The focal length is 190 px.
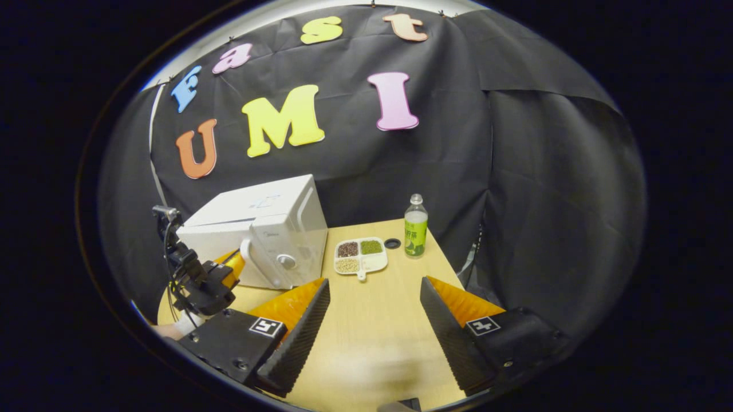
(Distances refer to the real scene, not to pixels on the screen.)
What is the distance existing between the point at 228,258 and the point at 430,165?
0.779m

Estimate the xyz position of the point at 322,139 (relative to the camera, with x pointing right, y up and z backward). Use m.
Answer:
(-0.190, 0.325, -0.666)

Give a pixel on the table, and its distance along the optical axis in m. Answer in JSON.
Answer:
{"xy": [371, 343], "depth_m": 0.275}

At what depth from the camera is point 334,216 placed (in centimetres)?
81.1

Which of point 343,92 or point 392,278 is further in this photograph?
point 343,92

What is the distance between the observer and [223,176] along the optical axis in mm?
604

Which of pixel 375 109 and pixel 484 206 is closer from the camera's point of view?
pixel 375 109

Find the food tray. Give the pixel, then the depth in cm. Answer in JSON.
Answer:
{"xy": [361, 255], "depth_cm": 53.4}

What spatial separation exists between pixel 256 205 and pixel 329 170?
38.7 centimetres

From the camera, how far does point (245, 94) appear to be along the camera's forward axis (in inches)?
19.44

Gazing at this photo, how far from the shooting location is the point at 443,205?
2.654 ft

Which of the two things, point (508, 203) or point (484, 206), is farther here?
point (484, 206)

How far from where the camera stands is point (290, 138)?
2.132 feet

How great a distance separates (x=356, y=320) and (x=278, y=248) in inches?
9.84

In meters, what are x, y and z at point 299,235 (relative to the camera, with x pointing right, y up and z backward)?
(-0.157, -0.063, -0.384)

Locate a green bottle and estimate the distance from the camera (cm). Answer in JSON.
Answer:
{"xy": [416, 231], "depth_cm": 45.5}

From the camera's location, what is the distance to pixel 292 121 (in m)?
0.617

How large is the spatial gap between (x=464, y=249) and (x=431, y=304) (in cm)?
100.0

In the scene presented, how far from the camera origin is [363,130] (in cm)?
65.1

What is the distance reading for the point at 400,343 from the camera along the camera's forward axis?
0.869ft
